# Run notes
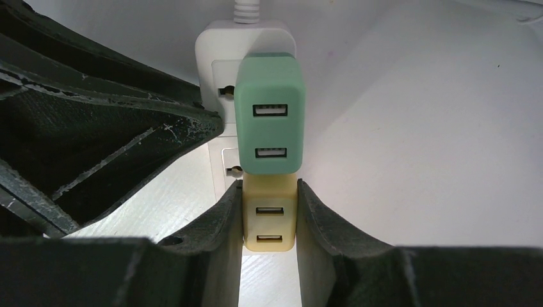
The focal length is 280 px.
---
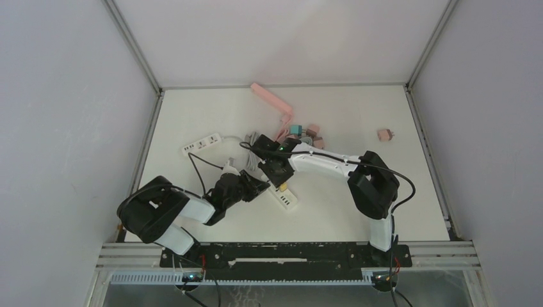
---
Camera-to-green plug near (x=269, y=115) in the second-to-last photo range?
100 mm
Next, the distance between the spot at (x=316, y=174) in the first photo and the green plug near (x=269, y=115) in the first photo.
118 mm
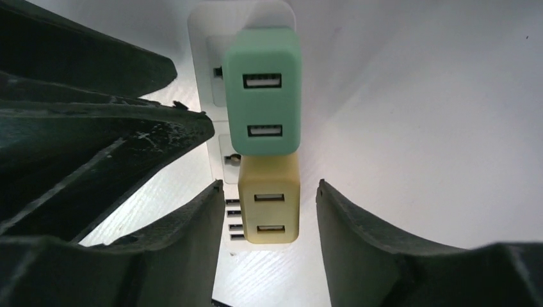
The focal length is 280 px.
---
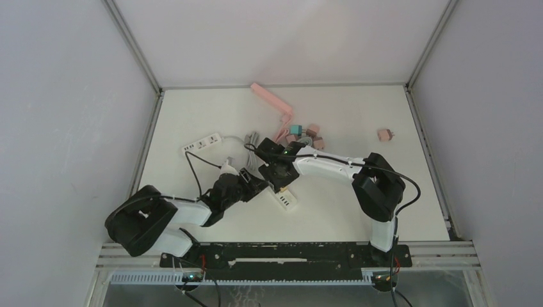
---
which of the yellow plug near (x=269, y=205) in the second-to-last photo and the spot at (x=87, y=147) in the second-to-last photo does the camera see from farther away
The yellow plug near (x=269, y=205) in the second-to-last photo
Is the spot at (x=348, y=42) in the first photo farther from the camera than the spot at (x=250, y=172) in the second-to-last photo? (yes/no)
Yes
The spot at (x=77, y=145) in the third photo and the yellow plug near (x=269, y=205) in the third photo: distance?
71 mm
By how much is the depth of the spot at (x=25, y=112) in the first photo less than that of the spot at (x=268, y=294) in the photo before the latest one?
190 mm
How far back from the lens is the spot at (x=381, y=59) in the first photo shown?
165 mm
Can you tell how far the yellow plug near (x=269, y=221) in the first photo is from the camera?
127 mm
